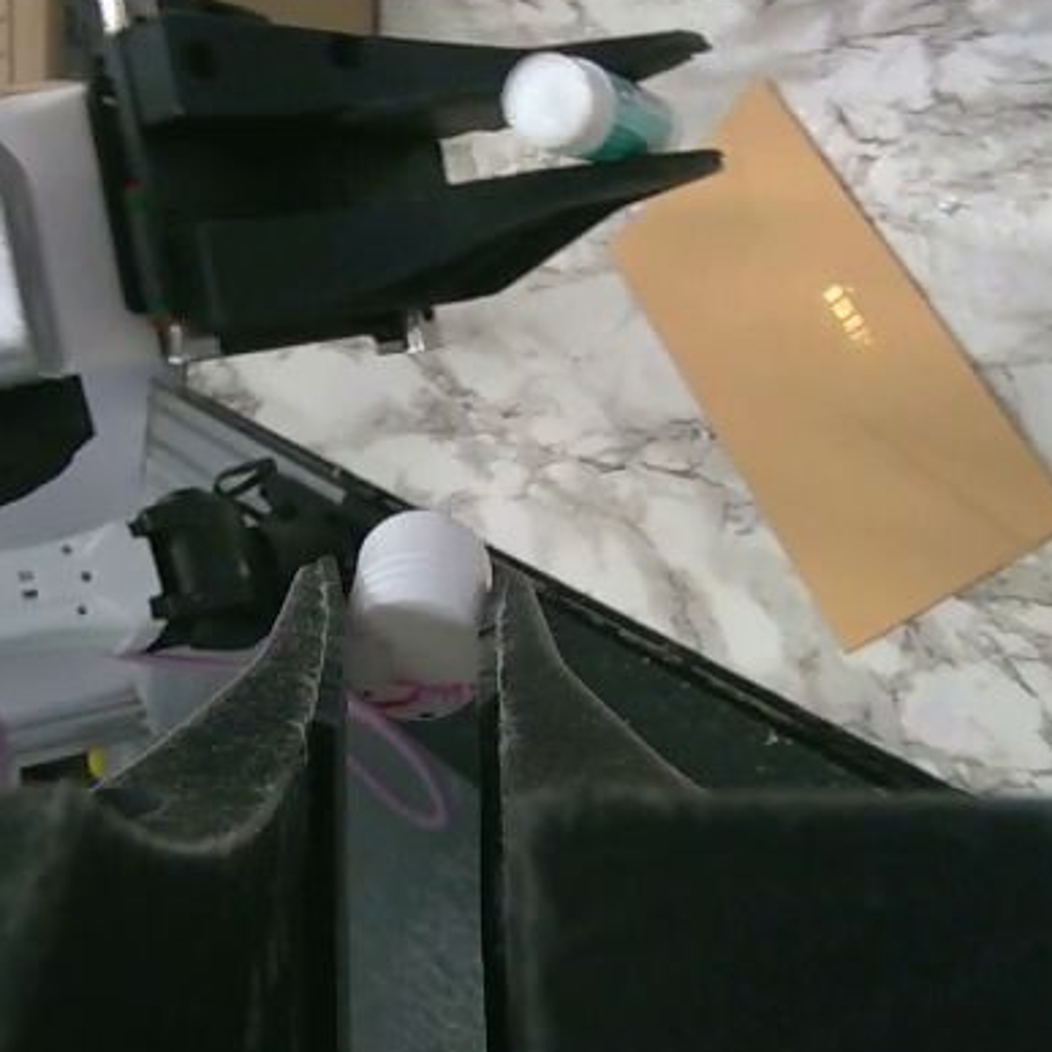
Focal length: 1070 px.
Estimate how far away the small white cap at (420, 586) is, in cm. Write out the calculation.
Physical size ≈ 2.7 cm
Edge pixels: (402, 719), (431, 512)
Size in pixels = √((431 - 402)² + (719 - 512)²) = 209 px
Distance = focal length × physical size / size in pixels = 1070 × 2.7 / 209 = 13.8 cm
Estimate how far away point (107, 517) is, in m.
0.906
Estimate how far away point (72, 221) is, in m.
0.217
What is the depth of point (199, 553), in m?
0.592
